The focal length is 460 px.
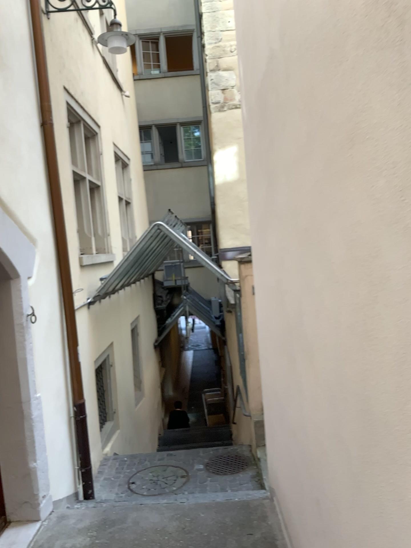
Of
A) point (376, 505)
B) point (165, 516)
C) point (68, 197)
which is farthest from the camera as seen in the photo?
point (68, 197)

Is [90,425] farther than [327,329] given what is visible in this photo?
Yes

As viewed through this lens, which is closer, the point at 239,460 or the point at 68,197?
the point at 68,197

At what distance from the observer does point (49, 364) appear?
389cm

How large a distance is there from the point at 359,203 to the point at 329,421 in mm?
865

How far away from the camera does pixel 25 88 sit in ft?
11.5

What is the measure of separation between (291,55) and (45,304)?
9.82 ft

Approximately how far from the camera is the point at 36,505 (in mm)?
3318

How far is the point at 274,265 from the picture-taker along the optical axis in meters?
2.62

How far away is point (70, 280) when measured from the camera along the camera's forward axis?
438cm

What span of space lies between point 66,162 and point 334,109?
3607mm

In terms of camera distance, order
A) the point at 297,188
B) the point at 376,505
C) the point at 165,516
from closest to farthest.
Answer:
the point at 376,505, the point at 297,188, the point at 165,516

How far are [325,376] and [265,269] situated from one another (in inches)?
52.0

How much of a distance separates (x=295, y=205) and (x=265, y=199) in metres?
0.81

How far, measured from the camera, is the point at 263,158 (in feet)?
9.02

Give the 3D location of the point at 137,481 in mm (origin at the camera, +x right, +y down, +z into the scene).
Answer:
(-655, 1977, 4344)

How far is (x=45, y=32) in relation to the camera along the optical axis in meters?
4.11

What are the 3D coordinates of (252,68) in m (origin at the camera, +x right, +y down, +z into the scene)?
(0.29, -1.29, 2.92)

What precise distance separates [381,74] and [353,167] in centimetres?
27

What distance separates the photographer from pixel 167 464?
4973 mm

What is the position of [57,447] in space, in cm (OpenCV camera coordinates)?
(-122, 144, 378)

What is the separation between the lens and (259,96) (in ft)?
9.03
